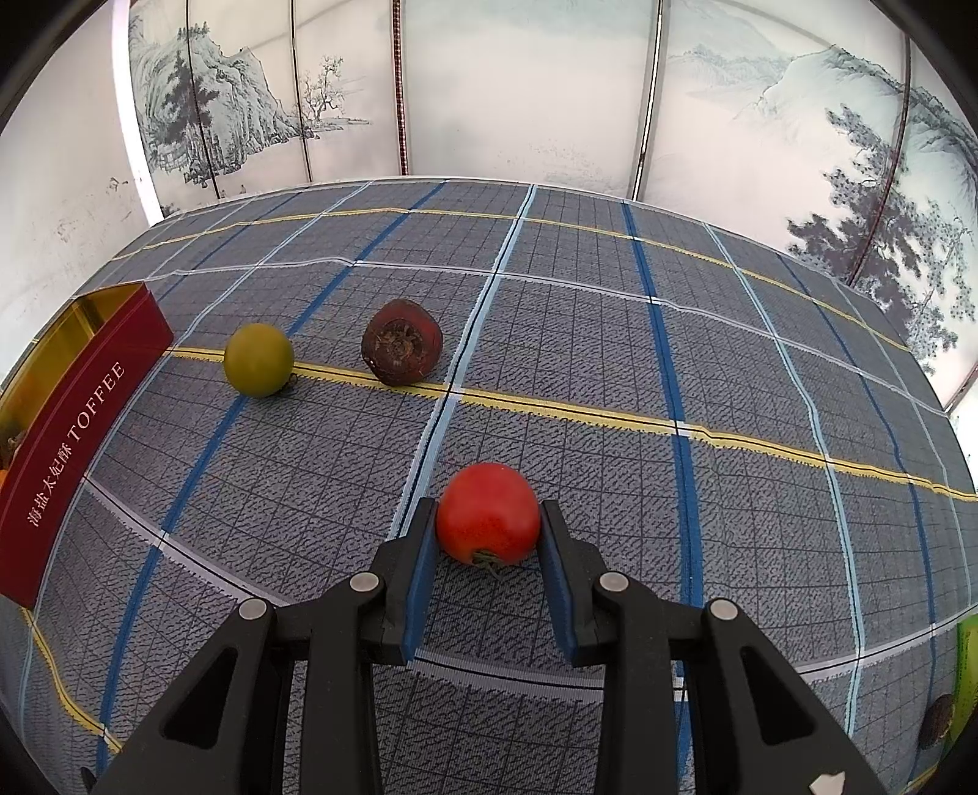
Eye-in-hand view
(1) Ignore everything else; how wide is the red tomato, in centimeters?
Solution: 2.9
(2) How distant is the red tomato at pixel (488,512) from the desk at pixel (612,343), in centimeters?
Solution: 13.0
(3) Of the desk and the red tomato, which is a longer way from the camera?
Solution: desk
